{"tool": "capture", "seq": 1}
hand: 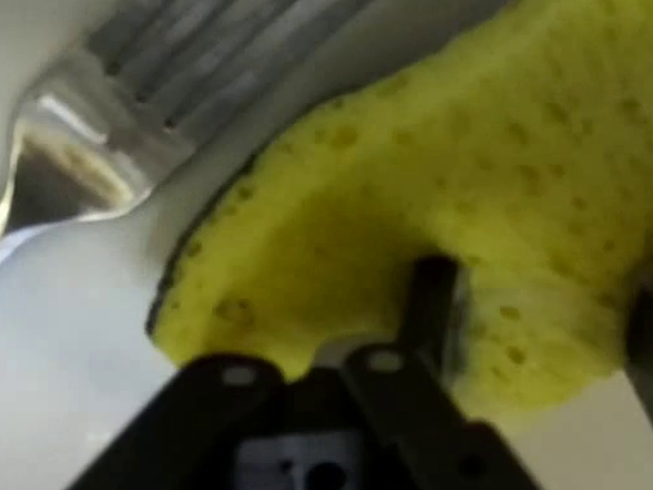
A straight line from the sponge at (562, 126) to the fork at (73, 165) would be 8.1 centimetres long.
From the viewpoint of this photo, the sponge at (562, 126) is 13.4 centimetres away.
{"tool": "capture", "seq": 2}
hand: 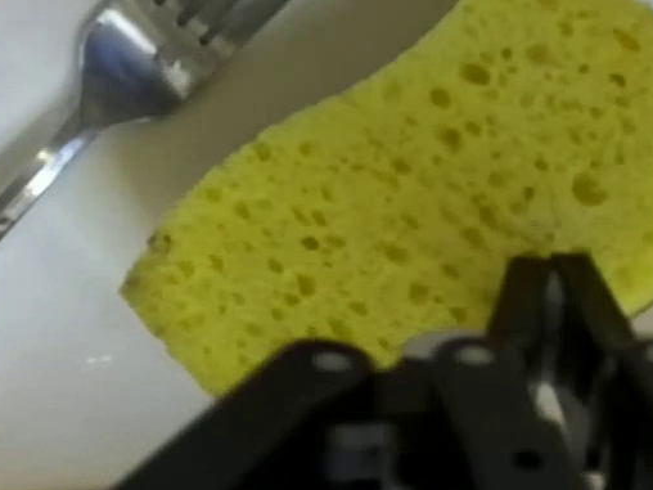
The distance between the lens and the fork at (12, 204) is 21.7 centimetres.
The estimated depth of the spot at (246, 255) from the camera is 15.6 centimetres.
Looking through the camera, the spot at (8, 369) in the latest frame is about 23.6 centimetres away.
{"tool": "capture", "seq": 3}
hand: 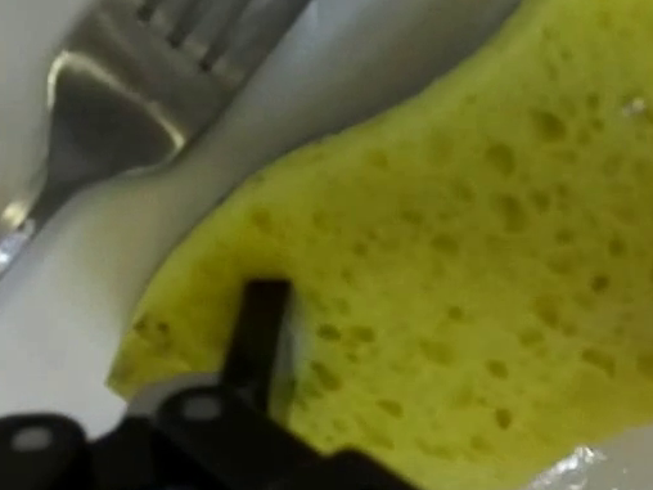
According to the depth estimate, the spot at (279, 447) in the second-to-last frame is 10.7 centimetres from the camera.
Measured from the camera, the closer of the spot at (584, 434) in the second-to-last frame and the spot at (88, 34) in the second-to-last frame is the spot at (584, 434) in the second-to-last frame.
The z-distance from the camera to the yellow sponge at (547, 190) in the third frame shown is 14.6 centimetres.
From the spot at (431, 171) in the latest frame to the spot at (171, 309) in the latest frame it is 4.9 centimetres.
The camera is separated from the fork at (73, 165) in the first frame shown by 16.0 centimetres.
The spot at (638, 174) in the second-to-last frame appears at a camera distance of 14.7 centimetres.
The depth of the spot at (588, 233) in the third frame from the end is 14.3 centimetres.
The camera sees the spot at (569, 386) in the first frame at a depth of 15.8 centimetres.
